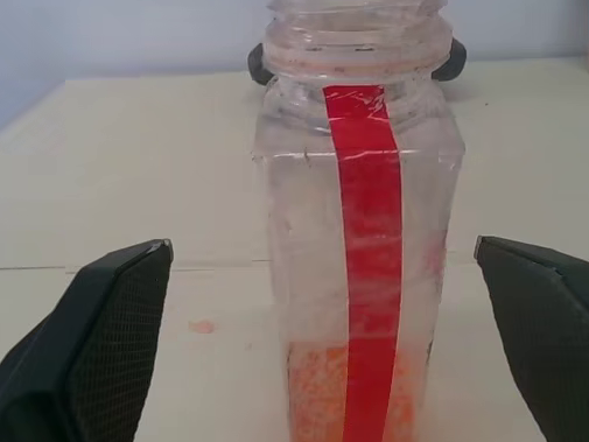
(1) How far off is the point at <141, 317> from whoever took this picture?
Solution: 8.1 centimeters
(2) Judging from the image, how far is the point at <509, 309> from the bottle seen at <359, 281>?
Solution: 3.1 centimeters
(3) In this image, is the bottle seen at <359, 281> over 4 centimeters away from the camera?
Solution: yes
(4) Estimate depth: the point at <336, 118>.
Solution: 9.6 centimeters
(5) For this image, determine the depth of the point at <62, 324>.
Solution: 6.4 centimeters
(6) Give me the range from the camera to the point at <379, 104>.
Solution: 9.8 centimeters
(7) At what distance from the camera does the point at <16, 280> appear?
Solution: 26.8 centimeters
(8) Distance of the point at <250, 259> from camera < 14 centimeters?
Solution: no
